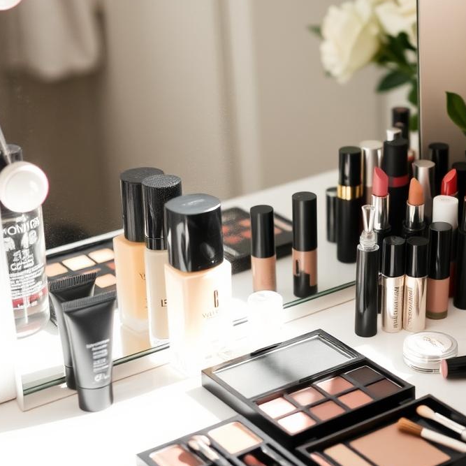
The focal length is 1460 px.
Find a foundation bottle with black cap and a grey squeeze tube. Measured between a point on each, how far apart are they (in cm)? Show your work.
Foundation bottle with black cap: pixel (197, 282), depth ≈ 96.9 cm
Grey squeeze tube: pixel (91, 347), depth ≈ 94.2 cm
Gap in the image plane ≈ 7.6 cm
Depth gap = 96.9 - 94.2 = 2.7 cm
Total distance = sqrt(gap in the image plane^2 + depth gap^2) = sqrt(7.6^2 + 2.7^2) = 8.1 cm
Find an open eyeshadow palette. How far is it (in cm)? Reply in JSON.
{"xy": [305, 388], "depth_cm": 98.0}
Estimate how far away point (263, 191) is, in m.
1.111
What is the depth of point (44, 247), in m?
0.972
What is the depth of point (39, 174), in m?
0.939
